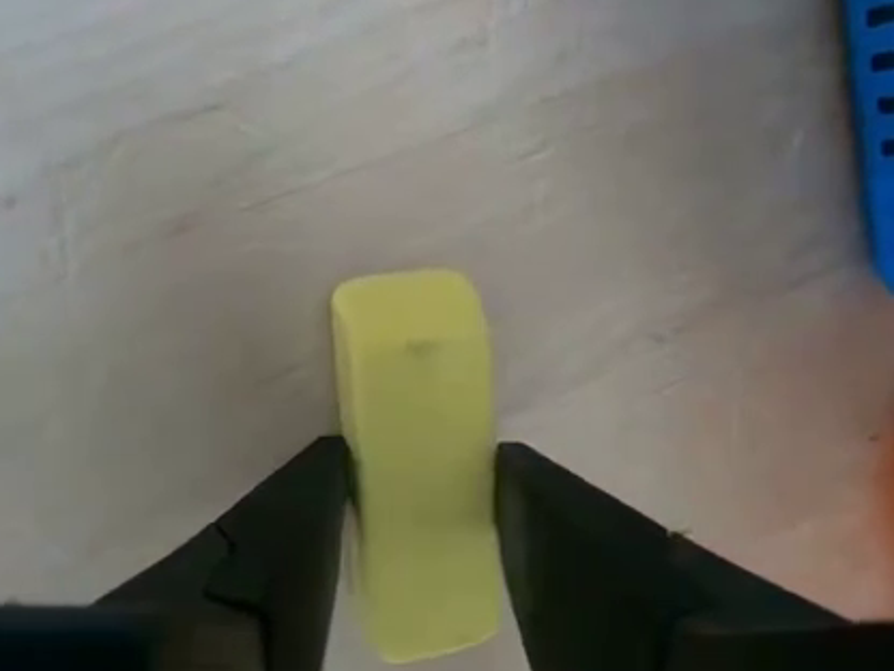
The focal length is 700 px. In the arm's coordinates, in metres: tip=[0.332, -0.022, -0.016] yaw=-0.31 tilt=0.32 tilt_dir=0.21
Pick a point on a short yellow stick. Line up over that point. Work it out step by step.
Short yellow stick: at (411, 420)
Going straight down, the gripper lands at: (414, 470)
Error right in the picture ≈ -0.004 m
Error up in the picture ≈ 0.011 m
Picture right, in the arm's axes = (cos(yaw), sin(yaw)) = (cos(-0.31), sin(-0.31)) = (0.952, -0.305)
Picture up, in the arm's axes = (-sin(yaw), cos(yaw)) = (0.305, 0.952)
Move = error right × picture right + error up × picture up = -0.004 × (0.952, -0.305) + 0.011 × (0.305, 0.952) = (0.000, 0.012) m
New position = tip + move = (0.332, -0.022) + (0.000, 0.012) = (0.332, -0.010) m
Length of the move = √(0.000² + 0.012²) = 0.012 m
Lined up to begin with (within 0.02 m)? 0.012 < 0.02, so yes
